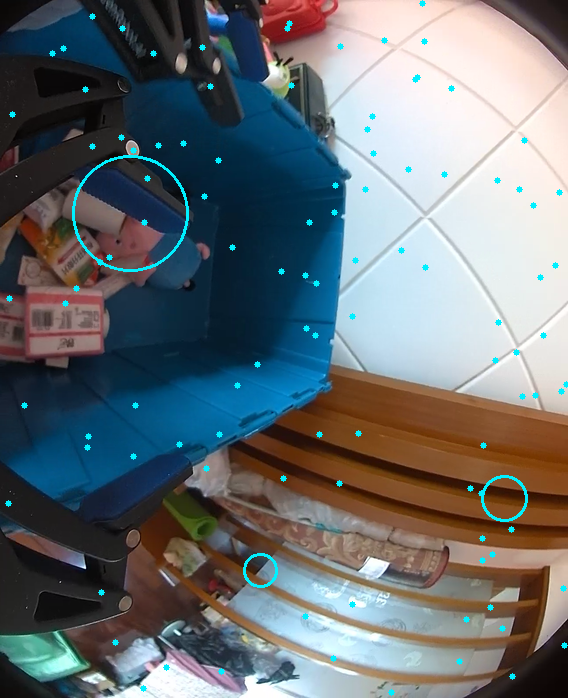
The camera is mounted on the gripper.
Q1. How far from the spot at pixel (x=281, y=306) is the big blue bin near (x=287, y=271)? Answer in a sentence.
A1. The vector from the big blue bin near (x=287, y=271) to the spot at pixel (x=281, y=306) has a length of 0.066 m.

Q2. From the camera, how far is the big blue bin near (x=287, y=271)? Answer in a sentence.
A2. The camera depth at the big blue bin near (x=287, y=271) is 0.475 m.

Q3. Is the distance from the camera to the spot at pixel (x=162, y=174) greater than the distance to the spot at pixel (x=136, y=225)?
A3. yes

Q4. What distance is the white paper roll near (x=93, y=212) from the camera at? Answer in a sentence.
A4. The distance from the camera to the white paper roll near (x=93, y=212) is 0.261 m.

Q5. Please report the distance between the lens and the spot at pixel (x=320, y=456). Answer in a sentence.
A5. The camera is separated from the spot at pixel (x=320, y=456) by 0.727 m.

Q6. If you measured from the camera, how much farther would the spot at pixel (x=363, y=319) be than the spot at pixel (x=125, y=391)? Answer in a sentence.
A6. Seen from the camera, the spot at pixel (x=363, y=319) lies further off than the spot at pixel (x=125, y=391) by about 0.410 m.

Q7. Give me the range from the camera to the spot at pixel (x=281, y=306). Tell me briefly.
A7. The depth of the spot at pixel (x=281, y=306) is 0.489 m.

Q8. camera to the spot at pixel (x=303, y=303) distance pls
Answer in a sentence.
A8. The picture puts the spot at pixel (x=303, y=303) at a depth of 0.467 m.

